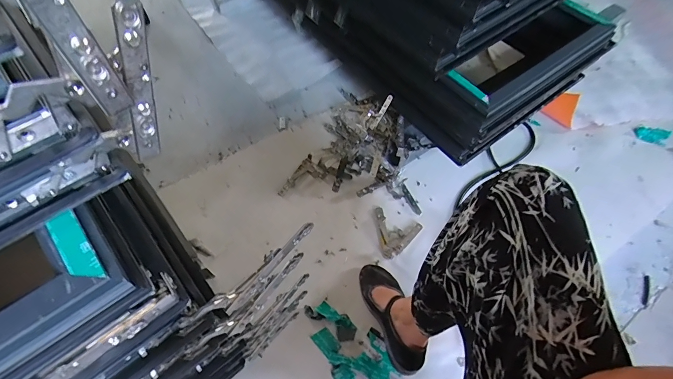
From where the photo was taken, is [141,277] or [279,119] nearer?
[141,277]

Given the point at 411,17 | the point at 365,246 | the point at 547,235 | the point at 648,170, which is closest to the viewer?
the point at 547,235

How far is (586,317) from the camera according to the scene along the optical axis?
0.364 m

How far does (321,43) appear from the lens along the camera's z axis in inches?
47.80

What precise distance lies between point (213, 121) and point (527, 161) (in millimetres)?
1019

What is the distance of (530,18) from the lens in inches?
37.94

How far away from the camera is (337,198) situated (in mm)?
1024

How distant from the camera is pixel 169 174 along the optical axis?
1.038 m

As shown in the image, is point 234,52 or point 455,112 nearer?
point 455,112

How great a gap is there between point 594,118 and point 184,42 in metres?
1.466

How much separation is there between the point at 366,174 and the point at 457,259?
0.607 meters

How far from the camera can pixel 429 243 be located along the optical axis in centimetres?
95.4

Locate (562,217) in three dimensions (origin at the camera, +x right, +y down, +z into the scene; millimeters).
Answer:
(243, 30, 383)

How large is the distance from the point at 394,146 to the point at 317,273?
1.356 feet

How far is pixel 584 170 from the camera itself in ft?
3.541

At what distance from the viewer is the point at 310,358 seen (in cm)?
79.3

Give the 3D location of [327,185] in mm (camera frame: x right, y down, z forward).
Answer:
(-26, -12, 1054)

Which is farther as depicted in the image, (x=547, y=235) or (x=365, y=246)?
(x=365, y=246)

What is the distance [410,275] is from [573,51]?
67.9 centimetres

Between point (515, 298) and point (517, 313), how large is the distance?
1.6cm

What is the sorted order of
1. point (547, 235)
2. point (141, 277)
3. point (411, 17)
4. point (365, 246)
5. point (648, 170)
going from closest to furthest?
point (141, 277)
point (547, 235)
point (411, 17)
point (365, 246)
point (648, 170)

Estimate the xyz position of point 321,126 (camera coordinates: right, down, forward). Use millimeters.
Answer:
(-50, -206, 1162)

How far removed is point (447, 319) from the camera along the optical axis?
602mm
